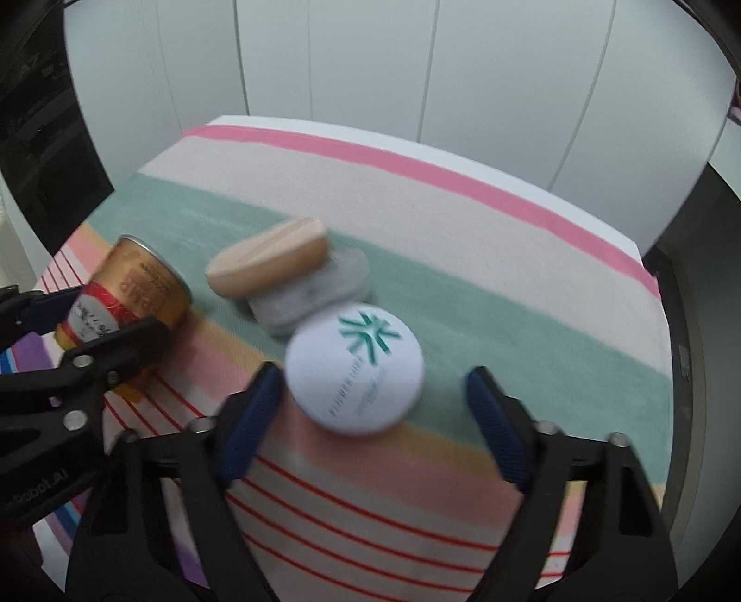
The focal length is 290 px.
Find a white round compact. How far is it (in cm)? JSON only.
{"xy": [355, 375], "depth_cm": 10.7}
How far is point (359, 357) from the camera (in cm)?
11.1
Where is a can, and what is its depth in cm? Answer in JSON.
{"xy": [135, 297], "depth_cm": 8.8}
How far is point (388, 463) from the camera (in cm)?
10.2
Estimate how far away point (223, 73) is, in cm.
86.2
